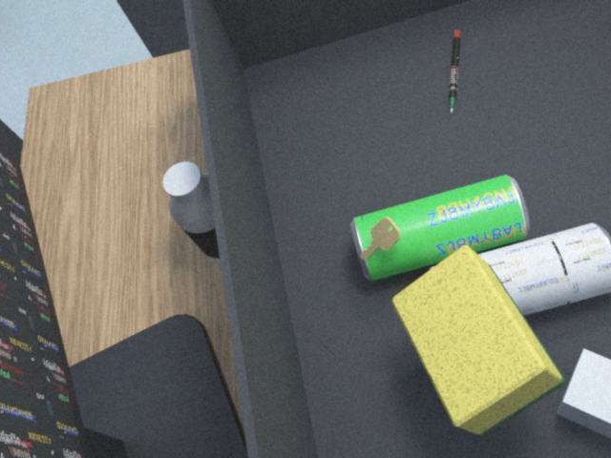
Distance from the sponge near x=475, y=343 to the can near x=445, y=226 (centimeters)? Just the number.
12.3

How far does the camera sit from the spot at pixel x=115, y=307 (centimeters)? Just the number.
59.9

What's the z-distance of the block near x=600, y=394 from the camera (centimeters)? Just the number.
43.2

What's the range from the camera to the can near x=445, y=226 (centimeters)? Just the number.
50.2

